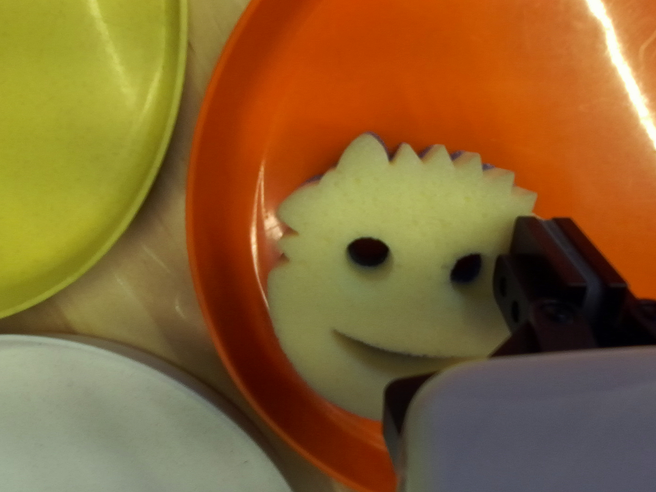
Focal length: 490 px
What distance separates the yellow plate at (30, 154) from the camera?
Roughly 20.5 centimeters.

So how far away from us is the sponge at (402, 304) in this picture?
Roughly 17.0 centimeters.

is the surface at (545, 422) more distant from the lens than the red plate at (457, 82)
No.

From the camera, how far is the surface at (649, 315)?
Roughly 10.8 centimeters.

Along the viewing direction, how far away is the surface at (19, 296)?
Roughly 20.4 centimeters.

